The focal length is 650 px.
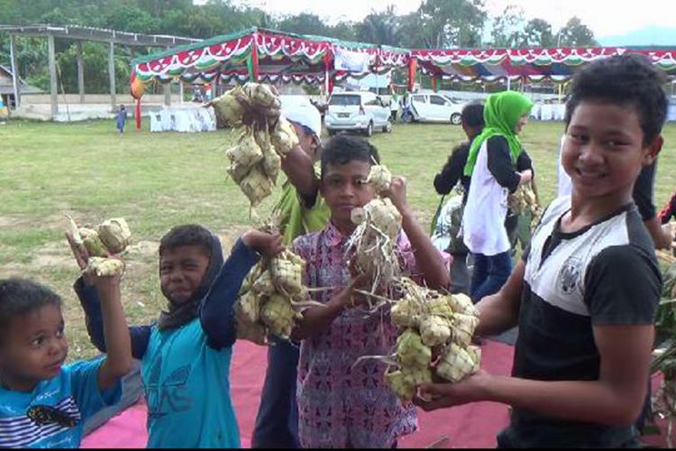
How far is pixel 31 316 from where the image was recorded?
1.92 metres

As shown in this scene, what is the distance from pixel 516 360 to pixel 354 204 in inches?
32.8

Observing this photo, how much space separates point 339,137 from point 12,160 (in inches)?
582

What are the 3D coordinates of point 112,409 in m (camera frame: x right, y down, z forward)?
(-1.32, 1.08, 3.77)

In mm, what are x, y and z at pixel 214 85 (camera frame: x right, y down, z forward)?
(-5371, -6074, 27969)

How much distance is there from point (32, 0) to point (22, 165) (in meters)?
63.7

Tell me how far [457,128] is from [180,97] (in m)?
20.3

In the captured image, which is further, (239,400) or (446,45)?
(446,45)

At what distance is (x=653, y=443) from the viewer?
320cm

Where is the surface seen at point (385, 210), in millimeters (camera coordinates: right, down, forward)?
(138, -43, 1886)

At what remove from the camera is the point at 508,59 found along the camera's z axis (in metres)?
26.2

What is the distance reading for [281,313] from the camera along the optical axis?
1.99 metres

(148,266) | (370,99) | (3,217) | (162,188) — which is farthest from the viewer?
(370,99)

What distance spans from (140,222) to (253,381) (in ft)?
16.8

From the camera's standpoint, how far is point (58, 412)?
6.41 feet

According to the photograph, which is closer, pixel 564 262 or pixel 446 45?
pixel 564 262

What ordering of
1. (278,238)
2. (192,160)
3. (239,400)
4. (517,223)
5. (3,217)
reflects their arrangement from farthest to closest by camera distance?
(192,160), (3,217), (517,223), (239,400), (278,238)

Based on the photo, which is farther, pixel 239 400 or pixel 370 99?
pixel 370 99

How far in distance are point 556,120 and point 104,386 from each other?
3108 cm

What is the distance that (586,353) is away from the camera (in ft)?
4.58

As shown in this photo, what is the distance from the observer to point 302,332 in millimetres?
2145

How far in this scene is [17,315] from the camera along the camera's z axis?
75.2 inches

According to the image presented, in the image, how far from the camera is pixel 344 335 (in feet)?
7.38
